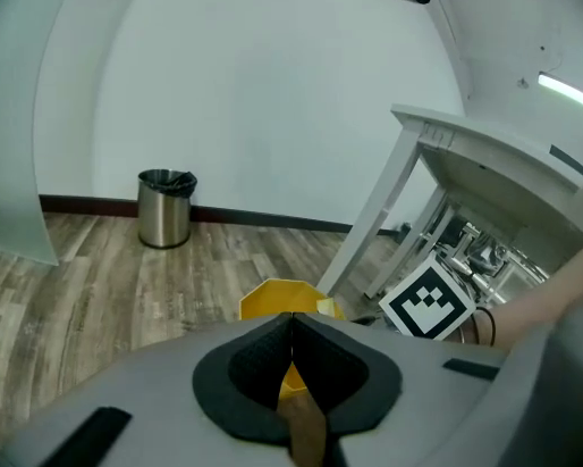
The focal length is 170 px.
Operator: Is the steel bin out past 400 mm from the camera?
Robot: yep
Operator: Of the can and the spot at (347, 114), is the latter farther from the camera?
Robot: yep
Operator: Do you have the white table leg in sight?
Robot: yep
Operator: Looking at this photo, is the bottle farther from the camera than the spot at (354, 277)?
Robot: no bottle in view
